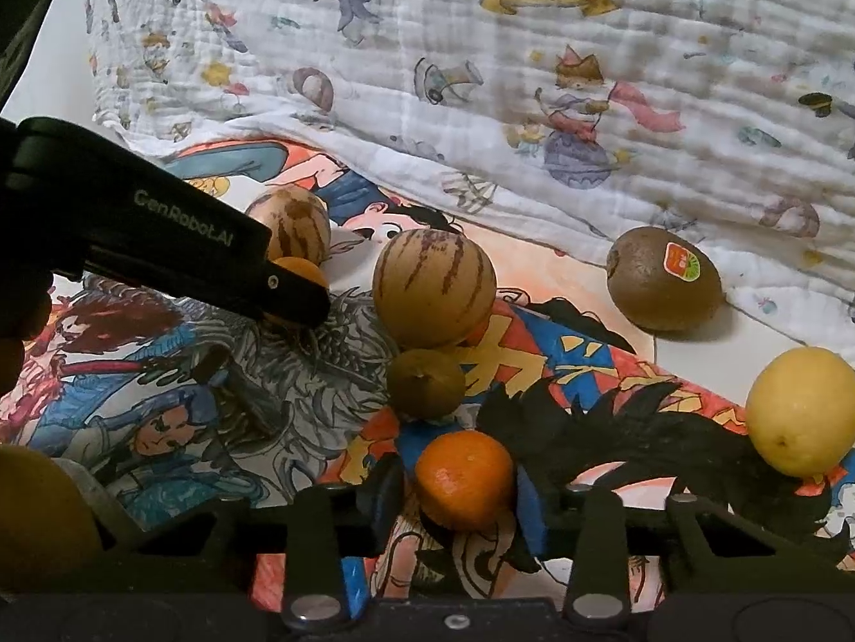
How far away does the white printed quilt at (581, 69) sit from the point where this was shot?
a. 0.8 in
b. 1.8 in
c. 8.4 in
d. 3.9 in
c. 8.4 in
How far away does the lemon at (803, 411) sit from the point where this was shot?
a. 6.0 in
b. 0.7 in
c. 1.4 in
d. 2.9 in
a. 6.0 in
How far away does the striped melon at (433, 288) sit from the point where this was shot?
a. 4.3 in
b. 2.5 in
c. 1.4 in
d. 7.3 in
d. 7.3 in
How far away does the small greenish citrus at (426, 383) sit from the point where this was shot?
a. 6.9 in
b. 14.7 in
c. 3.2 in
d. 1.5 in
a. 6.9 in
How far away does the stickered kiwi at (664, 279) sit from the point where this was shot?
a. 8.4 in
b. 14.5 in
a. 8.4 in
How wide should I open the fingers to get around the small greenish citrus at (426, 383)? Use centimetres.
2.9 cm
